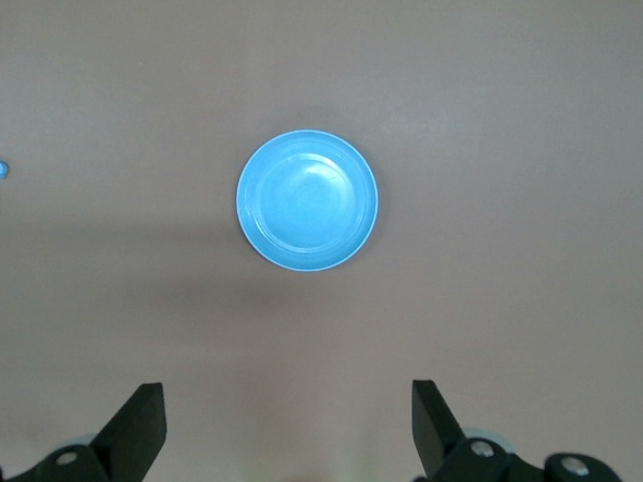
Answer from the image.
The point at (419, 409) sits 14.9cm from the camera.
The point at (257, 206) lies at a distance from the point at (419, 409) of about 48.3cm.
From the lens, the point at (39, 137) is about 59.8cm away.
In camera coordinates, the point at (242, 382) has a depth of 66.0cm.
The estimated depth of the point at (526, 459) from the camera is 67.8cm.
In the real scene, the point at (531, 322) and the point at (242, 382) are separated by 45.3cm, point to point.
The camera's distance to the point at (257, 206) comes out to 60.2cm.
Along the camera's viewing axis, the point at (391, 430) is 67.1cm out.
